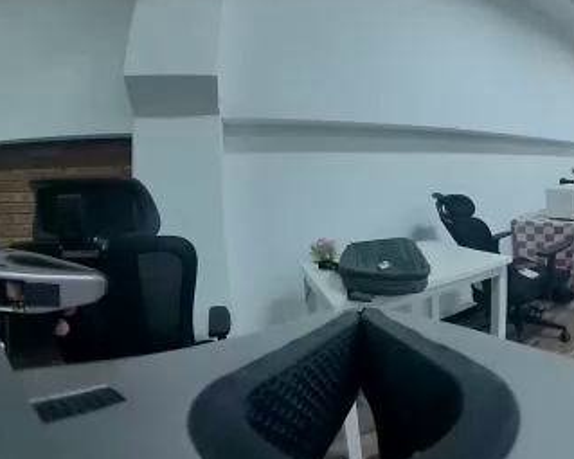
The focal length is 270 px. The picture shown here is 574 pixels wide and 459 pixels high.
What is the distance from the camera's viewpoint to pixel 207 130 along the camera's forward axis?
1.225m

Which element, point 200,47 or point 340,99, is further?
point 340,99

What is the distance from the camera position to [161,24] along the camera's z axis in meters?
1.000

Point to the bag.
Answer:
(387, 265)

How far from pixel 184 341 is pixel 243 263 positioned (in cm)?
70.9

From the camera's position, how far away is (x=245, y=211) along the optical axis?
1471mm

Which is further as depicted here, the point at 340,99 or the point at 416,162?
the point at 416,162

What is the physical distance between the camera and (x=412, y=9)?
1.342 meters

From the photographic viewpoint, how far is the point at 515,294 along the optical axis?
121.5cm

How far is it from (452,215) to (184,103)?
4.951ft

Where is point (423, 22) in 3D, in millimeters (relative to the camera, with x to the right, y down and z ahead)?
(880, -1432, 1366)

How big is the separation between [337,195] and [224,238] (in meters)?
0.672

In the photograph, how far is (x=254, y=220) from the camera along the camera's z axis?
58.43 inches

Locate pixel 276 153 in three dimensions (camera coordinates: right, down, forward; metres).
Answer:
(-0.069, -0.407, 1.468)

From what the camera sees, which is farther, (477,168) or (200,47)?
(477,168)

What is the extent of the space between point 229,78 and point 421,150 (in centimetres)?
129.1

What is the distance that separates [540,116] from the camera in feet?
5.441

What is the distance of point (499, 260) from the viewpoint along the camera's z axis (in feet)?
2.955
